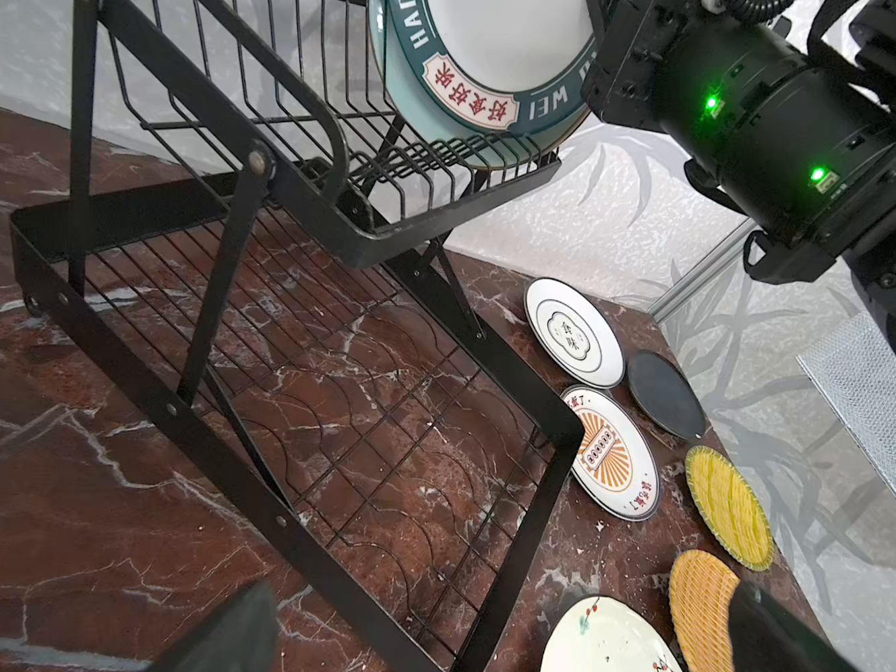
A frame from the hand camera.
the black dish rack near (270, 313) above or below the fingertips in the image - Above.
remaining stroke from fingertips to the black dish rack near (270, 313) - 34.0 cm.
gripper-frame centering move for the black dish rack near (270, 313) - 22.3 cm left and 7.9 cm down.
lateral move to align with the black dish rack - 22.3 cm left.
